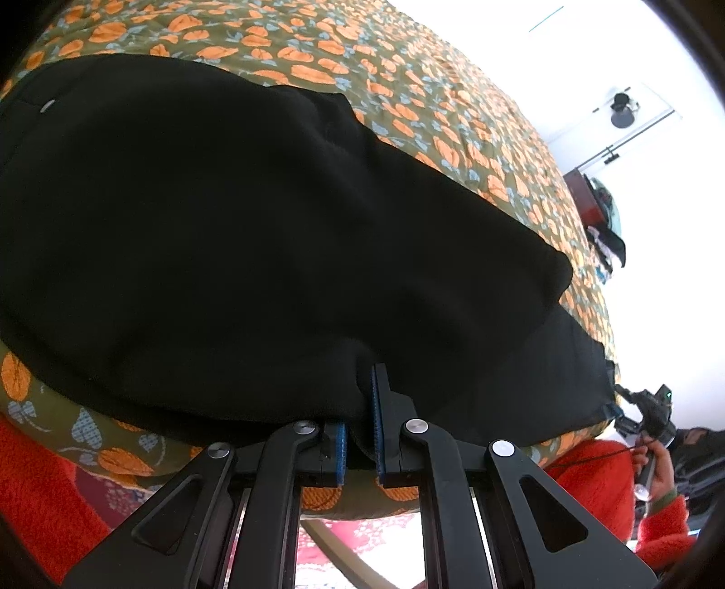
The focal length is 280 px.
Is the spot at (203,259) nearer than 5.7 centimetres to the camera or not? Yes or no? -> no
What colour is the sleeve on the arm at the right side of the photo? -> Bright red
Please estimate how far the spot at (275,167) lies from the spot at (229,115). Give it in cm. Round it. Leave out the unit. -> 5
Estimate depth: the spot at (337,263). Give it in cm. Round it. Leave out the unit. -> 16
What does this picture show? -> A black piece of cloth, probably clothing, lies across a patterned bedspread, with gripper jaws at its near edge and a person's hand holding another device on the right.
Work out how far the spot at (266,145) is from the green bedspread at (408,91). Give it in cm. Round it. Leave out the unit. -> 34
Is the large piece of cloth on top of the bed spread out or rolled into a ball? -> It is spread out across the bed.
